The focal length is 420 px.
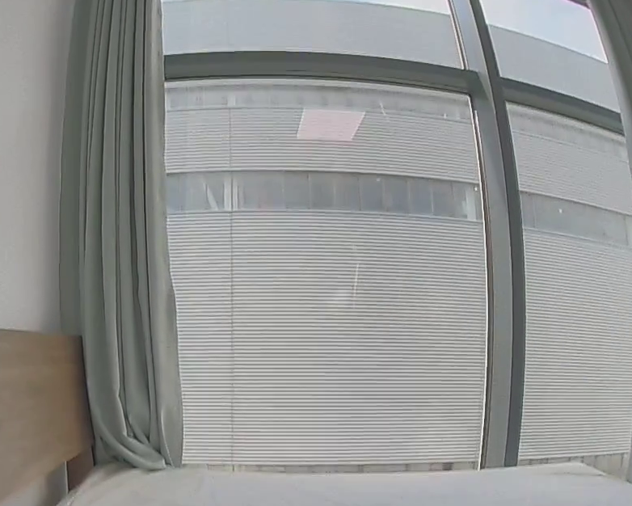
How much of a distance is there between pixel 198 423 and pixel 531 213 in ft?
5.349

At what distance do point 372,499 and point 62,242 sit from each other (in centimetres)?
131.6

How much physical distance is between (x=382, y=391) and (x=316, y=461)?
0.381 meters

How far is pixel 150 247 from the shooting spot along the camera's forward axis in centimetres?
137.1

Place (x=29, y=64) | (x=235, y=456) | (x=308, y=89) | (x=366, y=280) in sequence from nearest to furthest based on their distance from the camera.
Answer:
(x=29, y=64) → (x=235, y=456) → (x=366, y=280) → (x=308, y=89)

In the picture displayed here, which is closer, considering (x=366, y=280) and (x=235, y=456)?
(x=235, y=456)

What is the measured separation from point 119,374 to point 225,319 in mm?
466

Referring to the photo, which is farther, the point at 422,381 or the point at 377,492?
the point at 422,381

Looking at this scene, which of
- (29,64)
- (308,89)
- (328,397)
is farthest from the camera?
(308,89)

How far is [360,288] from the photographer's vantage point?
169.5 cm

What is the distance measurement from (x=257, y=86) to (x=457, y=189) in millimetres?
937

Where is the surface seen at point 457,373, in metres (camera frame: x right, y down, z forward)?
(0.600, 0.461, 1.702)

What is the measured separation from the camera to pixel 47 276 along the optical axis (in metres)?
1.143

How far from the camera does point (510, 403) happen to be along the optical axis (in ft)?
5.167

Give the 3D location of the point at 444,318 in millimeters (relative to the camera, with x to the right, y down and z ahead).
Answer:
(529, 245, 1742)

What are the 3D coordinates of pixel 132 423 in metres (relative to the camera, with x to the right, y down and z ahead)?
(-0.605, 0.553, 1.226)

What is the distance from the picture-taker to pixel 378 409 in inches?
62.71

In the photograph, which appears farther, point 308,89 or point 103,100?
point 308,89

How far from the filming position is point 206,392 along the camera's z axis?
147.3cm

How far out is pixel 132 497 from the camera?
3.097 ft

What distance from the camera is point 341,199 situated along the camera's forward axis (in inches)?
69.64

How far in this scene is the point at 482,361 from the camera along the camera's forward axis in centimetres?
173.6

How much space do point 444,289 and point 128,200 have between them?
1266 mm
